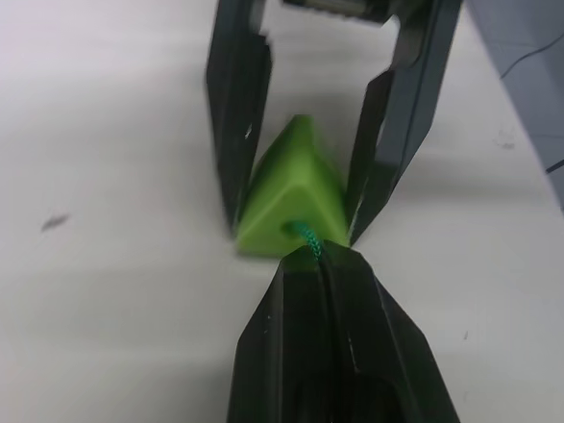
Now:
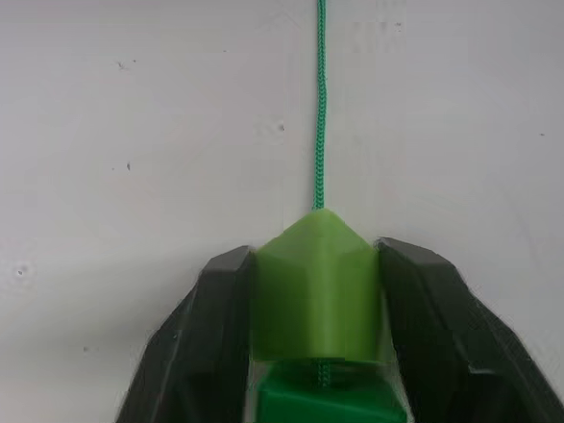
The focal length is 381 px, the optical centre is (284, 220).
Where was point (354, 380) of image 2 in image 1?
moved
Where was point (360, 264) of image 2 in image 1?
moved
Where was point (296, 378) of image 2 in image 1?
moved
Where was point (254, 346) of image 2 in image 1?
moved
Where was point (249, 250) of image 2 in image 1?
moved
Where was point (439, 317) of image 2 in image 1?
on the gripper
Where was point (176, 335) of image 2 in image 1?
on the gripper
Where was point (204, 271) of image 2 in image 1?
on the gripper
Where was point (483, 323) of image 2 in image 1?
on the gripper
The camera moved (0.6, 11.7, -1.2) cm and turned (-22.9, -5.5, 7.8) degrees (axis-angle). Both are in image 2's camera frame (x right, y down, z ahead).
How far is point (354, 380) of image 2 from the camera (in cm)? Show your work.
In image 1: it moved, so can't triangulate
Estimated depth: about 8.4 cm
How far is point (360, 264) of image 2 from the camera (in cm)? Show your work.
In image 1: it moved, so can't triangulate
Estimated depth: about 8.6 cm
